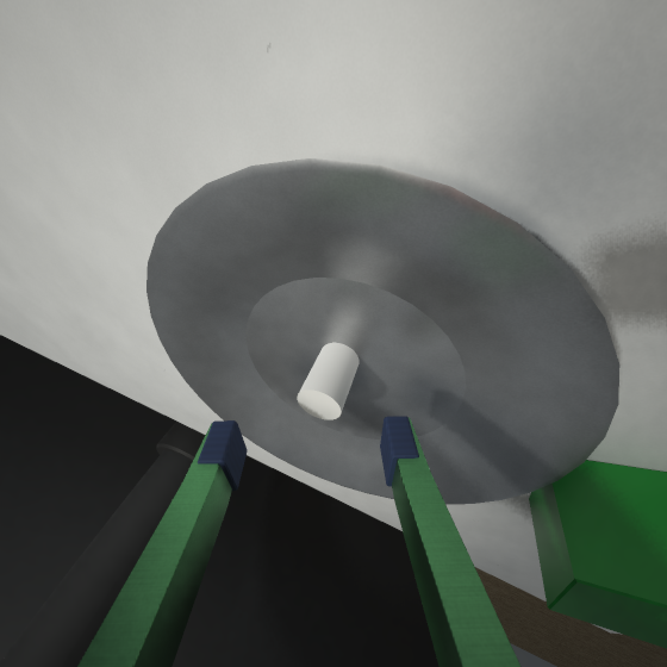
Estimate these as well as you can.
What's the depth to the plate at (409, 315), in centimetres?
12.8 centimetres.
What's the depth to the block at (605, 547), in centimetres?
12.6 centimetres.
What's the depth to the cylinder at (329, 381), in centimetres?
13.5 centimetres.
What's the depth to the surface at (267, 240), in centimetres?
11.7 centimetres.
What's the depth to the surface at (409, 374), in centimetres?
15.3 centimetres.
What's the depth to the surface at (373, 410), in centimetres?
18.5 centimetres.
